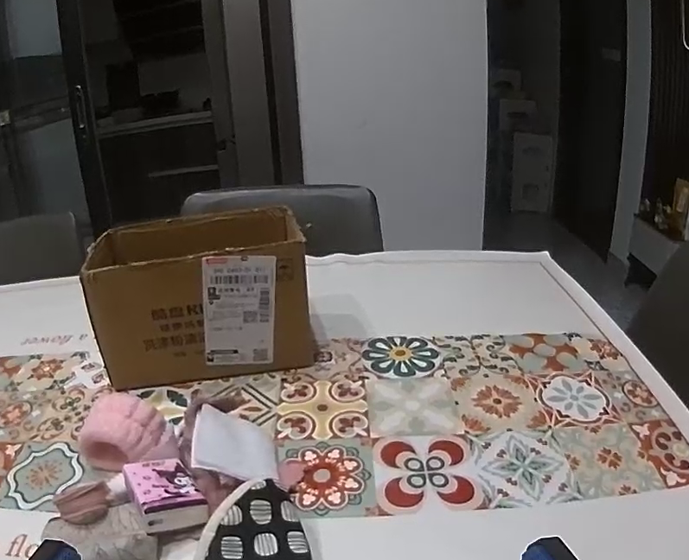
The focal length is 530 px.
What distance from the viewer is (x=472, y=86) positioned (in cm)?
157.5

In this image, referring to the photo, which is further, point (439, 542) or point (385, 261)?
point (385, 261)

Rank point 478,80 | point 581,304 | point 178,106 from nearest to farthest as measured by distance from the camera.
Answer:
point 581,304 → point 478,80 → point 178,106

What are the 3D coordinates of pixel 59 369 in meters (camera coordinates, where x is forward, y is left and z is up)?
(0.608, 0.365, -0.103)

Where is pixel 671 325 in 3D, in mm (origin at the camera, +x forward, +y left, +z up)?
(646, -458, -41)

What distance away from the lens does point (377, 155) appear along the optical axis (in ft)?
5.456

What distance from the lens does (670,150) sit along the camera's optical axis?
7.708ft

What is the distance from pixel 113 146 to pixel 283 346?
3456 millimetres

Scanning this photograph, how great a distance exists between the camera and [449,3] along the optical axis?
1.468 meters

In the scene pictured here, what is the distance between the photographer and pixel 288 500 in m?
0.356

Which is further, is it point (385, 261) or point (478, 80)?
point (478, 80)

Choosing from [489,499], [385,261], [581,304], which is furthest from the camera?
[385,261]

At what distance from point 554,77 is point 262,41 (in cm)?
258.0

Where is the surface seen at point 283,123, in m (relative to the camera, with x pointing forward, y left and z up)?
(1.621, 0.182, 0.498)

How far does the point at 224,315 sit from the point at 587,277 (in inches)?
101.78

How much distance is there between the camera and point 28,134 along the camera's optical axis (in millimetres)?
1675

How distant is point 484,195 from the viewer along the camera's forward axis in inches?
67.60

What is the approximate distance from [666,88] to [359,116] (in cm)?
175.5

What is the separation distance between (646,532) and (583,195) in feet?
10.729

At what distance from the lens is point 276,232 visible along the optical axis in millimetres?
668

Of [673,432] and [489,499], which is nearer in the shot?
[489,499]

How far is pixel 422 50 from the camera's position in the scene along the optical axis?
1.532 meters

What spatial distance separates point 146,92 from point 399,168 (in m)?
2.793
